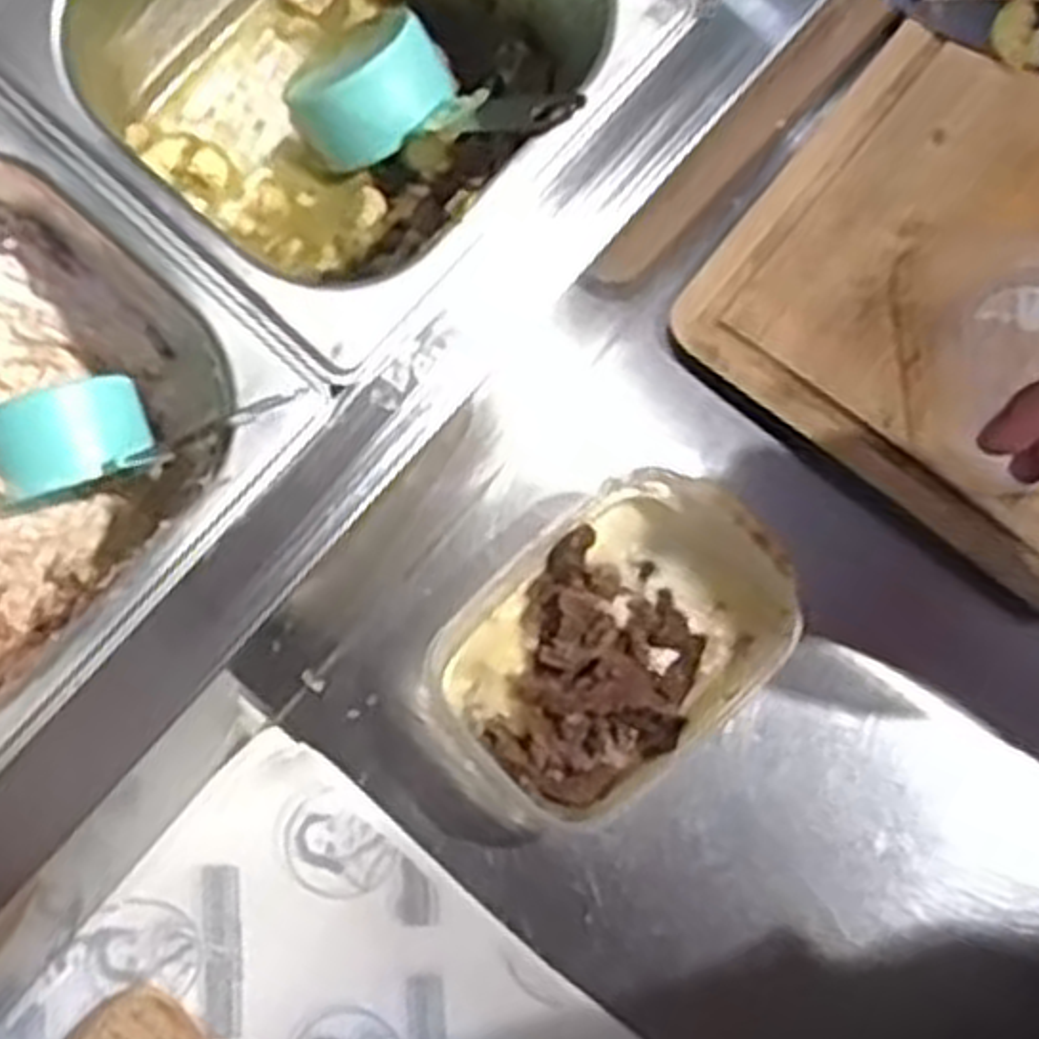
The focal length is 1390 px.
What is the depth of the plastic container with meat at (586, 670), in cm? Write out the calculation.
Edges: (460, 788), (756, 520)
Physical span ≈ 15.2 cm
Span in pixels = √((756 − 460)² + (788 − 520)²) = 399 px
Depth = focal length × physical span ÷ span in pixels = 1390 × 15.2 ÷ 399 = 53.0 cm
